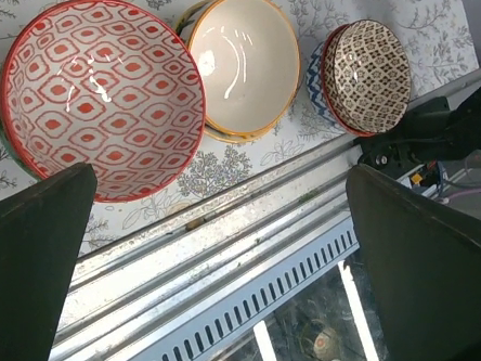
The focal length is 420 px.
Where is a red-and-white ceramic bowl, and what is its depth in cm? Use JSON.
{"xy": [101, 88], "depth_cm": 28.4}
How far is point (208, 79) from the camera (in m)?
0.349
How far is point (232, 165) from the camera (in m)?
0.405
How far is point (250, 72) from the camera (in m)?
0.372
